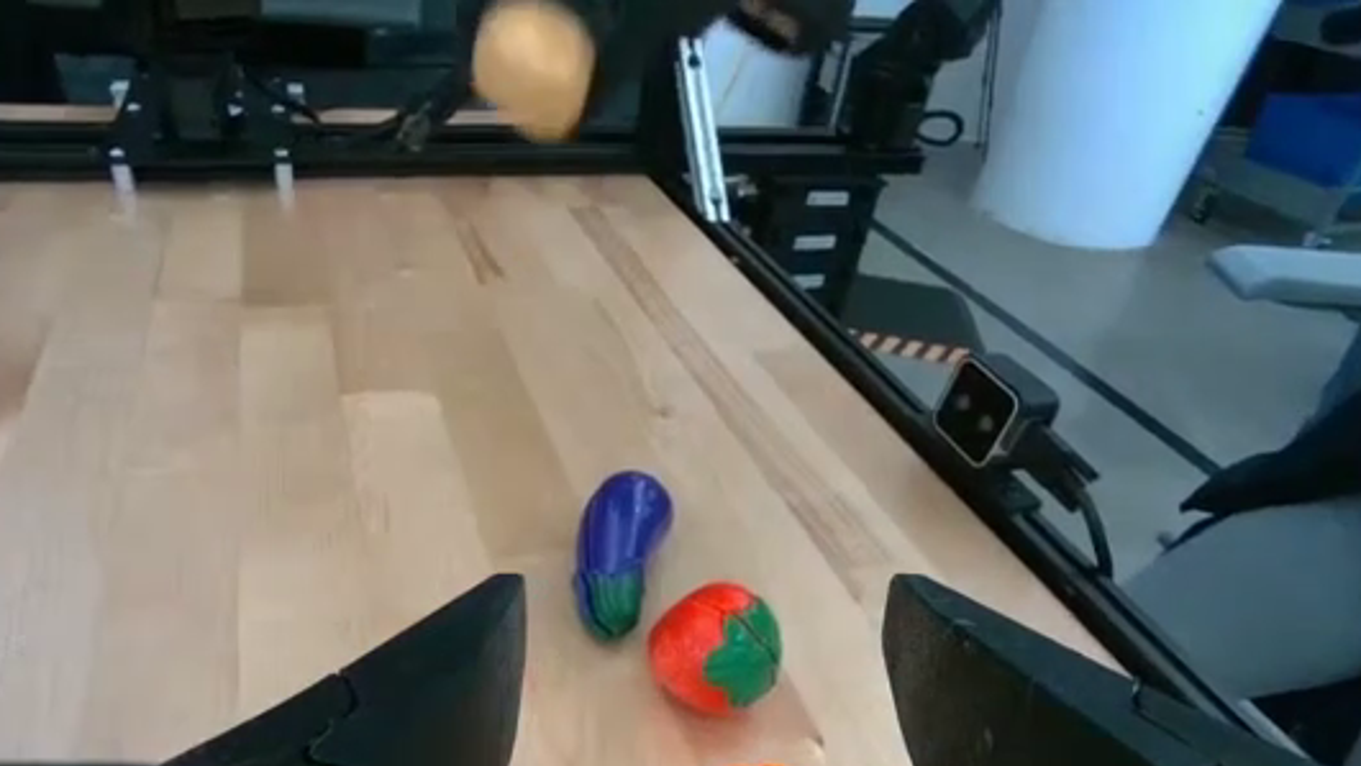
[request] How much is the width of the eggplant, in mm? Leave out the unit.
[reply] 30
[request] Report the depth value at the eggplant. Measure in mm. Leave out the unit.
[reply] 328
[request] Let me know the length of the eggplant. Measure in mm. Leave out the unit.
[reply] 68
